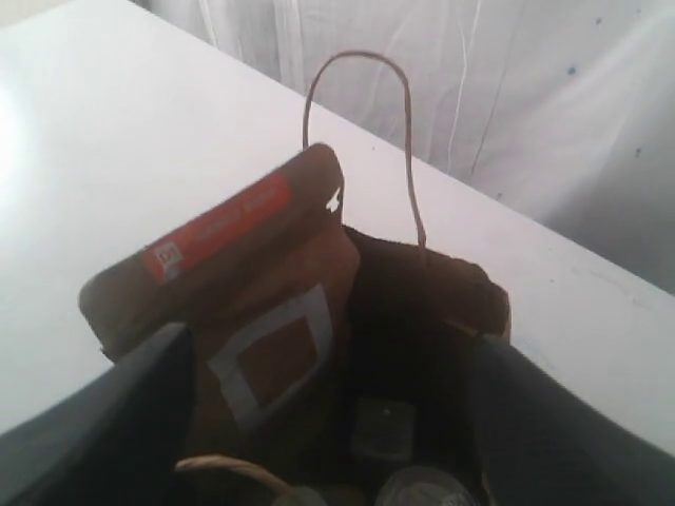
Distance from camera: which is greater, pixel 427,200 or pixel 320,54?
a: pixel 427,200
b: pixel 320,54

b

farther from camera: pixel 637,367 or pixel 525,384?
a: pixel 637,367
b: pixel 525,384

a

From this vantage point, how far off is pixel 438,235?
a: 428 mm
b: 633 mm
c: 937 mm
d: 289 mm

b

Which would the camera see as farther away: pixel 464,67 or pixel 341,114?
a: pixel 341,114
b: pixel 464,67

a

Measure pixel 438,235 to pixel 427,200, straight line.
a: 15 mm
b: 23 mm
c: 37 mm
d: 60 mm

d

